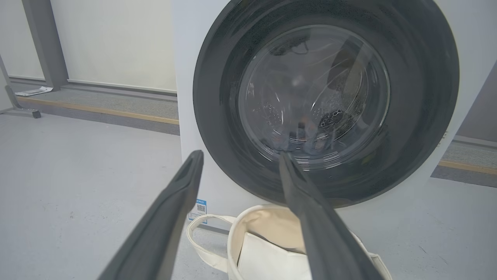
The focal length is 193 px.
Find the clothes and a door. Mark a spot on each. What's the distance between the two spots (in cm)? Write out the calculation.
Clothes: pixel (306, 138), depth ≈ 48.1 cm
Door: pixel (420, 97), depth ≈ 33.1 cm
Difference in the image plane ≈ 17.4 cm
Depth difference = 48.1 − 33.1 = 15.0 cm
Distance = √(difference in the image plane² + depth difference²) = √(17.4² + 15.0²) = 23.0 cm
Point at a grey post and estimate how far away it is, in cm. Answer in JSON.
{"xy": [45, 42], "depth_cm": 145.0}
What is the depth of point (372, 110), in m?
0.394
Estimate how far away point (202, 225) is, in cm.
64.5
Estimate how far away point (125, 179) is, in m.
0.892
